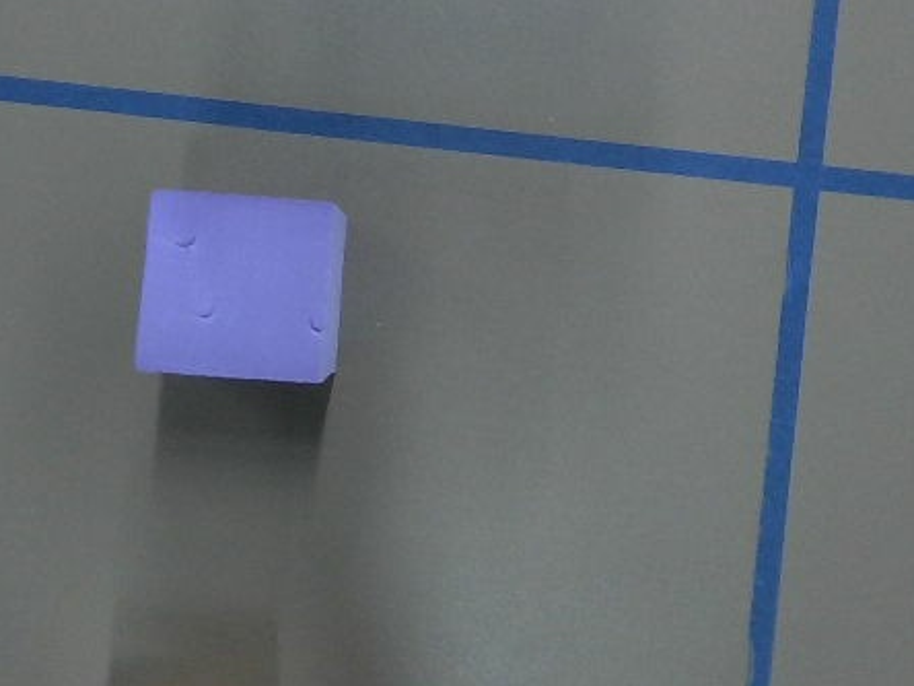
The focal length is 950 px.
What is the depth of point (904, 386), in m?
0.371
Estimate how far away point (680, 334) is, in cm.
37.1
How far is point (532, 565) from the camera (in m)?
0.366
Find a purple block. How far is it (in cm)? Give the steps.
Position in the image: (239, 287)
Endpoints: (234, 380), (248, 197)
Apparent size = sqrt((248 - 234)**2 + (380 - 197)**2) = 184 px
Physical size ~ 5.9 cm
Depth = focal length * physical size / apparent size = 950 * 5.9 / 184 = 30.5 cm
